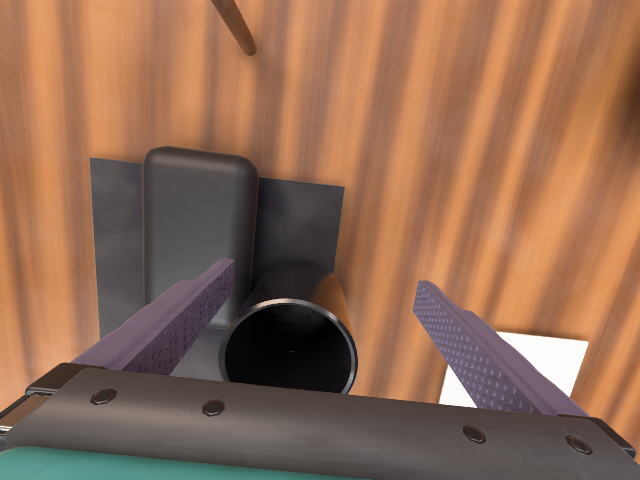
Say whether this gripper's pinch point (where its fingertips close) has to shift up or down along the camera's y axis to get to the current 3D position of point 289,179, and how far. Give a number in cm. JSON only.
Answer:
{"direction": "up", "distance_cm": 8.6}

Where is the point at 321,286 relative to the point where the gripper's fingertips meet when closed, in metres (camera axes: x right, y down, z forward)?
(-0.003, 0.001, 0.002)

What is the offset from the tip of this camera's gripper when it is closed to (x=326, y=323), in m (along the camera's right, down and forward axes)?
(0.002, 0.046, 0.066)

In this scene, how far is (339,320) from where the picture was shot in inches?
6.91

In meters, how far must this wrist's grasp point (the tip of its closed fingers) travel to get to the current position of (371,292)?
0.087

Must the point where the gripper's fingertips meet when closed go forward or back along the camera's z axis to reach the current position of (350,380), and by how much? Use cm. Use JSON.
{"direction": "back", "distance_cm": 2.2}

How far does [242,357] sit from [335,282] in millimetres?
92

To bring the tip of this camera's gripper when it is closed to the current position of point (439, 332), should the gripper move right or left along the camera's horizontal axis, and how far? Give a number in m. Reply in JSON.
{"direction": "right", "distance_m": 0.063}

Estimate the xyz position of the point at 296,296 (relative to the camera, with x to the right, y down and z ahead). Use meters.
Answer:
(-0.014, 0.035, 0.177)

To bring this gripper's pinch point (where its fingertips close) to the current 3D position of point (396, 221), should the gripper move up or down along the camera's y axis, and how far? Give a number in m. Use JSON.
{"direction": "up", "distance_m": 0.049}

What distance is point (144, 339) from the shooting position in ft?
0.338

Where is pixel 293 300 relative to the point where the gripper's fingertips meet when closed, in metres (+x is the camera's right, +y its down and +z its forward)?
(-0.020, 0.004, -0.033)

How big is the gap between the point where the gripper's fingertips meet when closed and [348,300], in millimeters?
81

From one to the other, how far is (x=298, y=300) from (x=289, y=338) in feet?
0.389

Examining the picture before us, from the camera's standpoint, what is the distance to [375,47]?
0.760 ft

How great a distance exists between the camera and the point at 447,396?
0.295 m

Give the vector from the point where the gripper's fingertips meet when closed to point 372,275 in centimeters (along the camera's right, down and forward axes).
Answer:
(4.6, 0.1, 6.8)

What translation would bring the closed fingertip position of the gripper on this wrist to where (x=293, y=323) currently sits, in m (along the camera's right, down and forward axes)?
(-0.029, 0.046, 0.066)

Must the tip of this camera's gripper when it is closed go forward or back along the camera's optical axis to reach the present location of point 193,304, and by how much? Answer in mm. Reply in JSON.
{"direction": "back", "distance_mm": 70}

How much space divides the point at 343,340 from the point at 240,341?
0.255 feet
